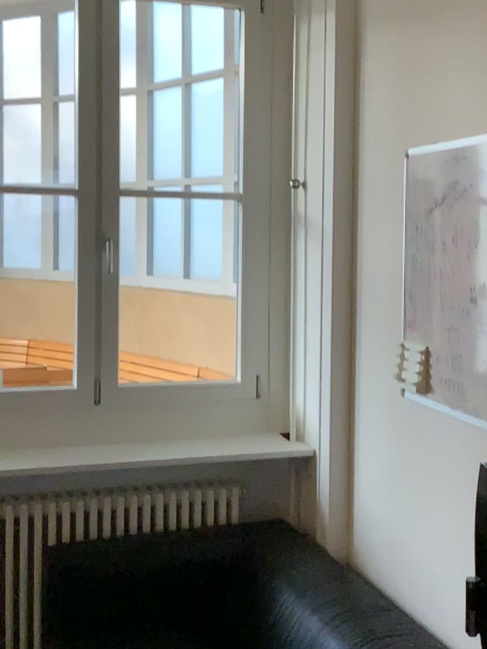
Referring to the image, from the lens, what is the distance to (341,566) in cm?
304

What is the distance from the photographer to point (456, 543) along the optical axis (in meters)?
2.40

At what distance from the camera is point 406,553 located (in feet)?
9.13

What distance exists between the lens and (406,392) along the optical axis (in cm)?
279

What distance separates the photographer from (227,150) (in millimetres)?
3839

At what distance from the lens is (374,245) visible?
3.01m

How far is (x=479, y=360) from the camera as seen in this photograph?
7.64 feet

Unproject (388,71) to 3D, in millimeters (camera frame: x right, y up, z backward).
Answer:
(430, 755, -2855)

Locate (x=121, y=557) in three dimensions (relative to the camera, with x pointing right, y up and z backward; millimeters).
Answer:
(-398, -766, -3310)

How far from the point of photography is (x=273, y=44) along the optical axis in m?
3.71

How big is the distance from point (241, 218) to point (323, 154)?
695 mm

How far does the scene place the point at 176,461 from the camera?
3509 millimetres

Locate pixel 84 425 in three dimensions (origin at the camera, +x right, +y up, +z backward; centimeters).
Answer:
(-57, -36, -360)
